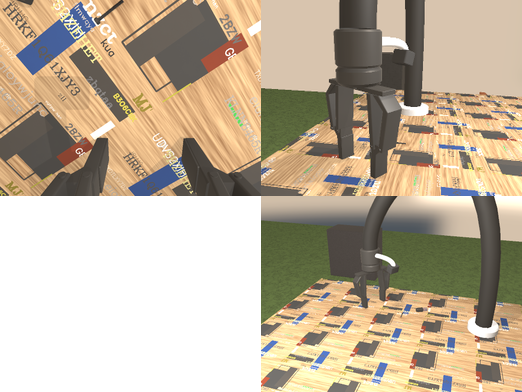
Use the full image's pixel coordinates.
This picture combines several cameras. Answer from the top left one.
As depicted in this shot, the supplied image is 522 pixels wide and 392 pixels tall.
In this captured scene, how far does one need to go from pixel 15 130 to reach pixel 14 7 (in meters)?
0.105

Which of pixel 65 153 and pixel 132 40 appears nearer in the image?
pixel 132 40

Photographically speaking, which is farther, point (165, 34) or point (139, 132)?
point (139, 132)

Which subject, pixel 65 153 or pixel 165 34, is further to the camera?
pixel 65 153

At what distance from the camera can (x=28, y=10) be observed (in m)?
0.141

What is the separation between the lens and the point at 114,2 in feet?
0.448

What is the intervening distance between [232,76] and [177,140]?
0.240 ft

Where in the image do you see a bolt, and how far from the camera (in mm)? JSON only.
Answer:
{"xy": [108, 12], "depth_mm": 135}

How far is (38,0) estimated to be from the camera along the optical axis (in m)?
0.139

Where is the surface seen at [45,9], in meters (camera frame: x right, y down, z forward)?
(-0.065, -0.068, 0.140)

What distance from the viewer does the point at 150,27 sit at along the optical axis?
14.0 centimetres

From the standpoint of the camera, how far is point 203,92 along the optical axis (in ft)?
0.497

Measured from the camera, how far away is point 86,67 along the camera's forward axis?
15.0 cm

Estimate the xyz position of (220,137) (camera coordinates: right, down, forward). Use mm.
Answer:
(82, 35, 162)

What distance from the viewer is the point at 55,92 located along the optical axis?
0.157 meters

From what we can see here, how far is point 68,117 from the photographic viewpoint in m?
0.163

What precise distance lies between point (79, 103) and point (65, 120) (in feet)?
0.068

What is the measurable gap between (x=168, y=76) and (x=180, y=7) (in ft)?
0.175
